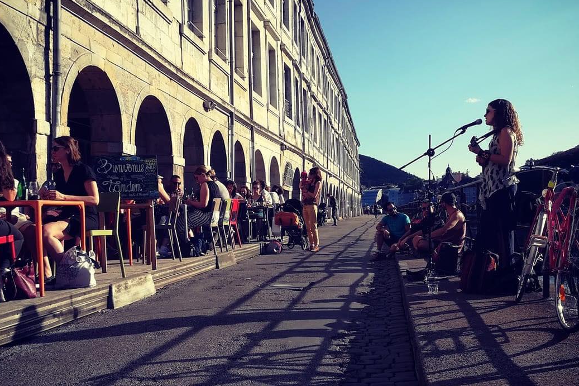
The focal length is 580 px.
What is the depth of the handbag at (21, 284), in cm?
534.4
